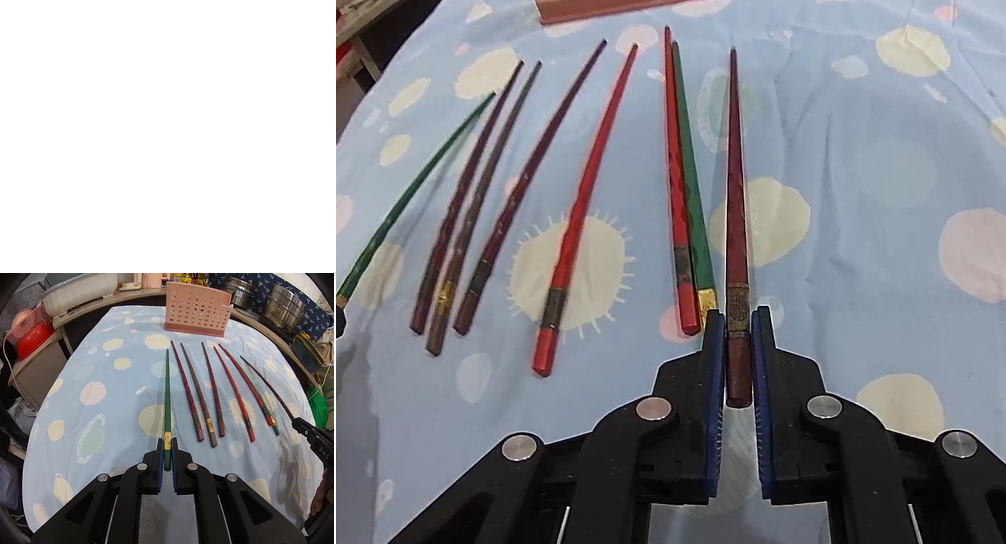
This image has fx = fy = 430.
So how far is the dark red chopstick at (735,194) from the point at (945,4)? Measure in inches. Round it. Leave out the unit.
10
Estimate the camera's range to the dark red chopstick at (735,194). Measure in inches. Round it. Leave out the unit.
8
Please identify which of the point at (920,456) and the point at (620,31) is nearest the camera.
point at (920,456)
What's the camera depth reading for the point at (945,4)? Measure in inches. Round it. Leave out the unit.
9
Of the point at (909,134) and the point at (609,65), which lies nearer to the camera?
point at (909,134)
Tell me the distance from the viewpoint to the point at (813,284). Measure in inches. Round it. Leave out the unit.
7
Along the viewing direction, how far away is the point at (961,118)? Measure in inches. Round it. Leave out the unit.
7
